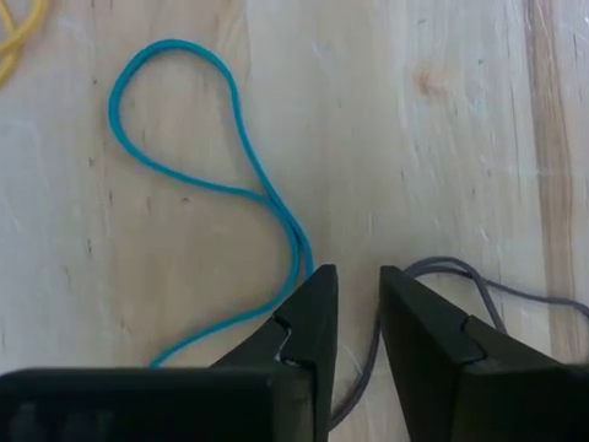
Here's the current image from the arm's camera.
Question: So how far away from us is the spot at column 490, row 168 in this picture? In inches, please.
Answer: Somewhere near 5in.

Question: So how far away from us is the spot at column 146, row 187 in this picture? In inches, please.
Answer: Somewhere near 5in.

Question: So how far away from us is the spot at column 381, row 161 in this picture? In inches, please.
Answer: Somewhere near 5in.

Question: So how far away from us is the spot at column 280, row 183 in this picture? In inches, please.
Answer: Somewhere near 5in.

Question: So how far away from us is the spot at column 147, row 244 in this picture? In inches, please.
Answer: Somewhere near 5in.

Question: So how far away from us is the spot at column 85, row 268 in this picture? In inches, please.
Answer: Somewhere near 5in.

